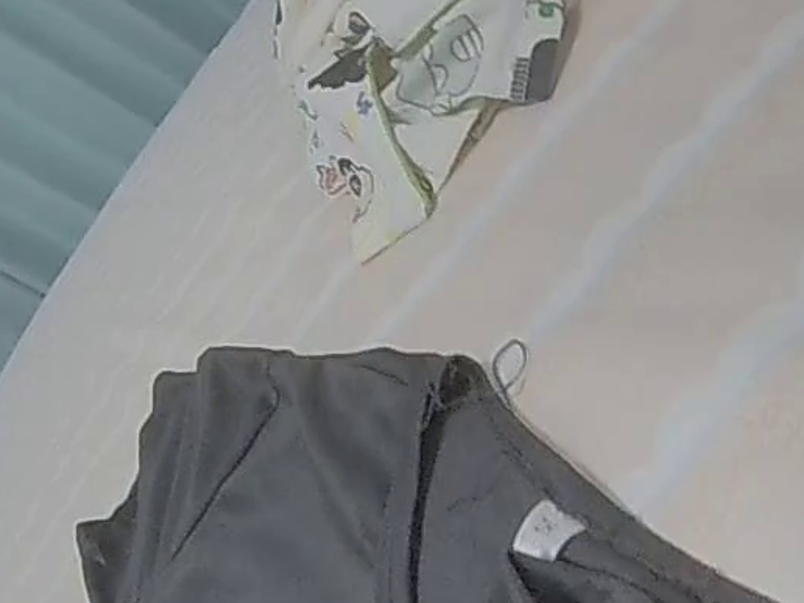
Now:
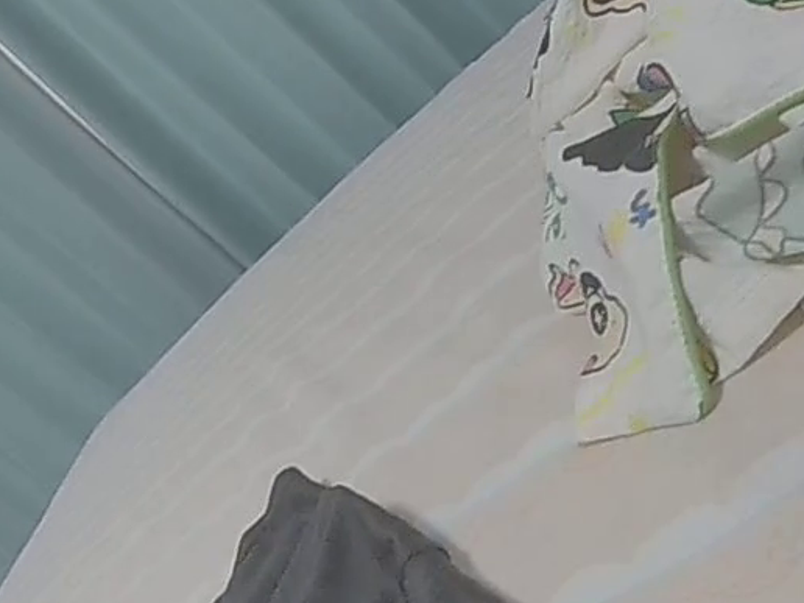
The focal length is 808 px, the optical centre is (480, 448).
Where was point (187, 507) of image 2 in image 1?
[76, 462]
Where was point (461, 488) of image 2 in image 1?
[293, 323]
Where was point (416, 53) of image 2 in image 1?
[158, 51]
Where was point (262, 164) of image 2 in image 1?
[37, 190]
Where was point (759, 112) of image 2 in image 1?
[421, 27]
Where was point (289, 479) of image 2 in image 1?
[164, 380]
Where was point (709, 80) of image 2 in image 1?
[389, 15]
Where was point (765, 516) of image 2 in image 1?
[468, 246]
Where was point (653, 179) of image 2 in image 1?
[367, 84]
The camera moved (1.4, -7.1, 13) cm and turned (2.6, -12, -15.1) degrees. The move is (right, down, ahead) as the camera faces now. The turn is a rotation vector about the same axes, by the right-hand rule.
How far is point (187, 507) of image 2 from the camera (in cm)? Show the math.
In image 1: (76, 462)
Lens distortion: too large to triangulate
Depth ≈ 55.4 cm
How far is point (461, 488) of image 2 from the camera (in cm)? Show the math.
In image 1: (293, 323)
Lens distortion: small
Corrected for the turn = (293, 323) rotated by (-2.6, 12, 15.1) degrees = (497, 341)
Disparity in y = 341 - 488 = -147 px
Pixels from centre = 341 - 448 = -107 px
Depth = (focal length × move down - pixels from centre × move ahead) / disparity = (808 × (-7.1) - (-107) × 13) / (-147) = (-5736.8 - (-1391)) / (-147) = -4345.8 / (-147) = 29.6 cm
